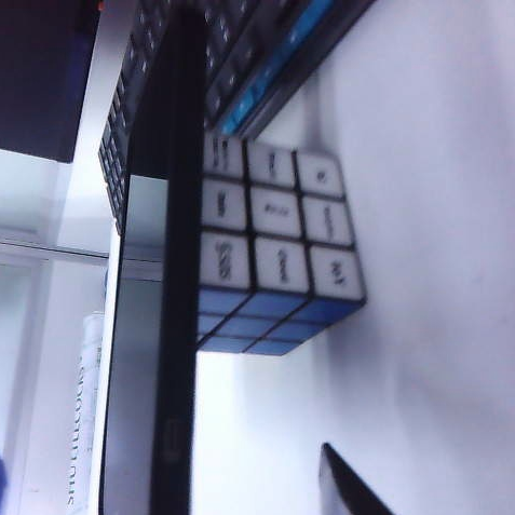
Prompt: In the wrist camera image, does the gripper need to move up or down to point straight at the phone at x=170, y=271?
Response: up

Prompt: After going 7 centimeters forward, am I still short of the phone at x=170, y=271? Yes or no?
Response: no

